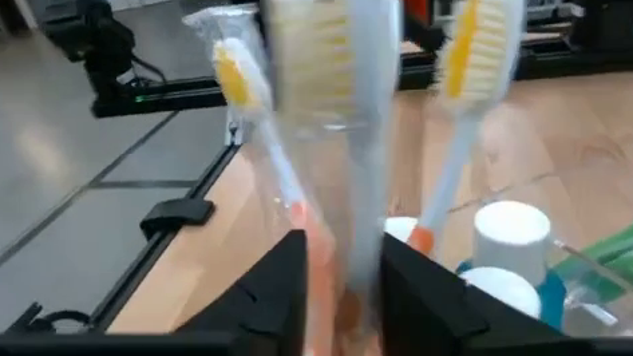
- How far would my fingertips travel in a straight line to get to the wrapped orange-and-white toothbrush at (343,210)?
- 1.7 cm
